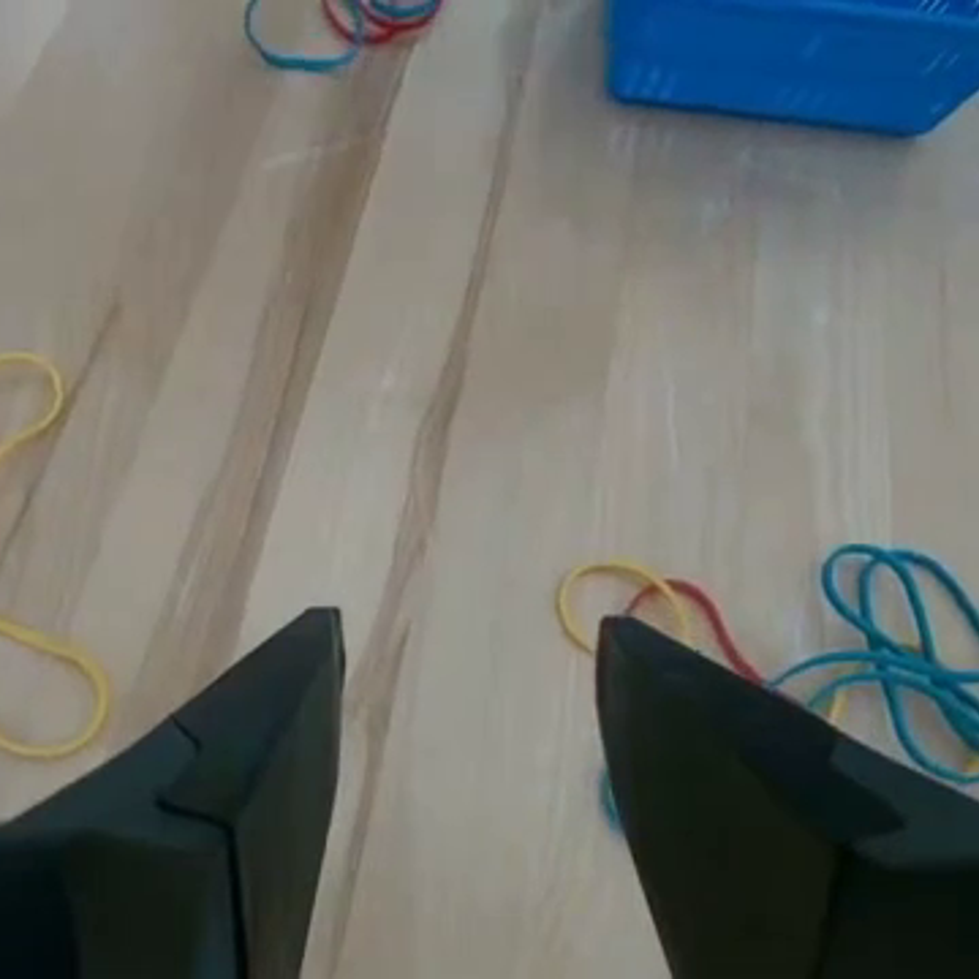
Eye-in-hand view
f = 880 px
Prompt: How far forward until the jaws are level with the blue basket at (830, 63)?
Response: 24.7 centimeters

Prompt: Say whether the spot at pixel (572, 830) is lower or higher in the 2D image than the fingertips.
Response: lower

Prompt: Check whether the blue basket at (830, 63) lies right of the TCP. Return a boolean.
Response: true

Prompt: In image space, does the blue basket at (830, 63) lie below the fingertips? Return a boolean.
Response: false

